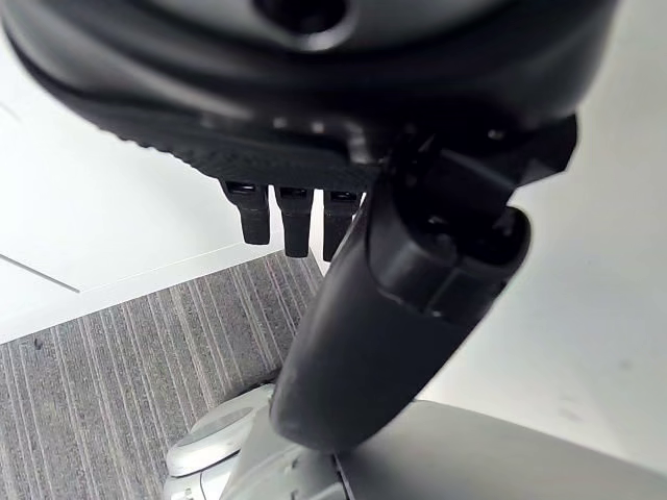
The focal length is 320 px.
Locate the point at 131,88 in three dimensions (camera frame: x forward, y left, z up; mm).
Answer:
(46, 32, 26)

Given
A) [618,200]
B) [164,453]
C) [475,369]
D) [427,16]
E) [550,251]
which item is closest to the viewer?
[427,16]

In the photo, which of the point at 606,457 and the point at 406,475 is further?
the point at 606,457

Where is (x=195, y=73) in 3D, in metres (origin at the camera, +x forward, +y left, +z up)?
(0.045, 0.022, 0.027)

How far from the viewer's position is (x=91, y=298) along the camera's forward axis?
54.9 centimetres

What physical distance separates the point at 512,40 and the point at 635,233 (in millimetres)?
89

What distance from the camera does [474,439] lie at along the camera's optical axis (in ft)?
0.280

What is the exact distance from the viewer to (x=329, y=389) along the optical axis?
0.072m

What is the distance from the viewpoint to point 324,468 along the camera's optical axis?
8.6cm

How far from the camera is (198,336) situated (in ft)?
2.030

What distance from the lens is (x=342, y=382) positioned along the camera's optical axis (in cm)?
7.0

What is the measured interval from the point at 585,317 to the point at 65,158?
409 millimetres

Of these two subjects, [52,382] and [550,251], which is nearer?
[550,251]

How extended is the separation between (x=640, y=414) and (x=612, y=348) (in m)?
0.027

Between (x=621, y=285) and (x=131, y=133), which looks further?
(x=621, y=285)

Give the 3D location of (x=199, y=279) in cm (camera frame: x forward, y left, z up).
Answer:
(65.2, 30.6, -3.6)

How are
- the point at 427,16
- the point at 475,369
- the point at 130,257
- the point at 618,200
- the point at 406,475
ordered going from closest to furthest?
the point at 427,16, the point at 406,475, the point at 618,200, the point at 475,369, the point at 130,257

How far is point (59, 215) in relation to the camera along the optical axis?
350mm

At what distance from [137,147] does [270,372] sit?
452 mm

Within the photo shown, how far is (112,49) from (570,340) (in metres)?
0.169

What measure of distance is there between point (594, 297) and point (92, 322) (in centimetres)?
75.2

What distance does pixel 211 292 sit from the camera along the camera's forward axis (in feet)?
2.125

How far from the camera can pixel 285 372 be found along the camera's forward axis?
0.278 feet
